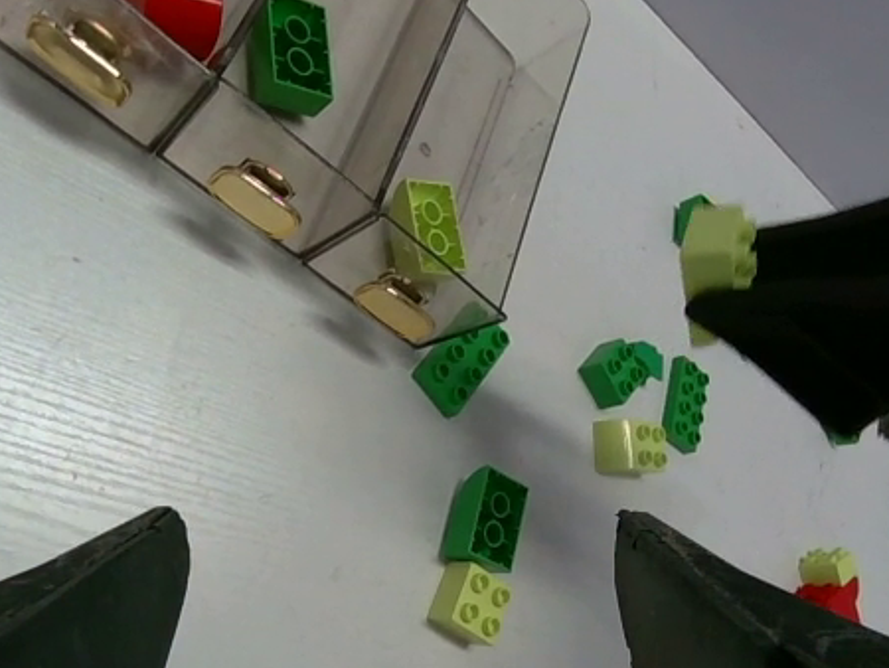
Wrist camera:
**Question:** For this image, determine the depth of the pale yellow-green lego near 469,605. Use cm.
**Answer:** 37.9

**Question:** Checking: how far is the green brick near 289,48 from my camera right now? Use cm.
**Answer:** 35.9

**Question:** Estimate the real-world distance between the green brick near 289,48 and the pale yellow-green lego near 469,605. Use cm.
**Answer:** 27.7

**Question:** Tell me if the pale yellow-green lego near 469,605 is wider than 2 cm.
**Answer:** Yes.

